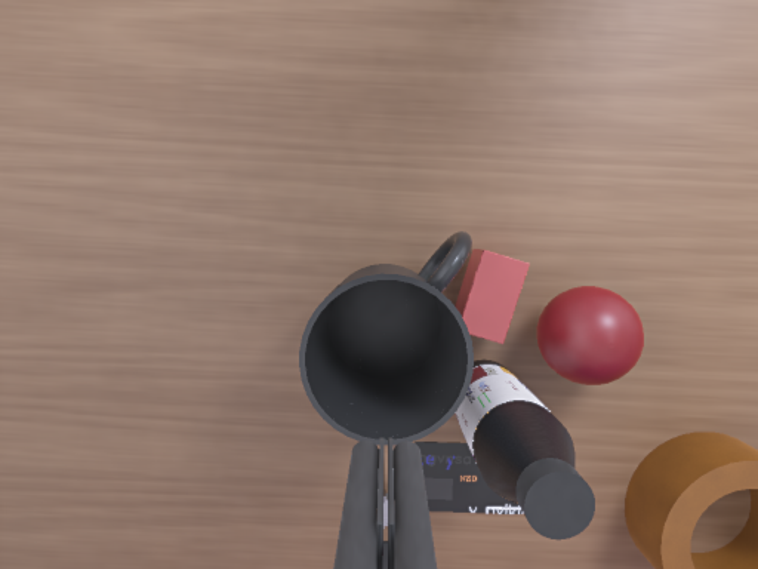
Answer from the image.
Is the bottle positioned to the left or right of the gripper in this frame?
right

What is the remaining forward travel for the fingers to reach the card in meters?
0.227 metres

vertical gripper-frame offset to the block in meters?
0.016 metres up

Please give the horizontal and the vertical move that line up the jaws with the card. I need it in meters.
0.054 metres right, 0.131 metres down

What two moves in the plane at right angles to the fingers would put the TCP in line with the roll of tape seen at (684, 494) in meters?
0.193 metres right, 0.112 metres down

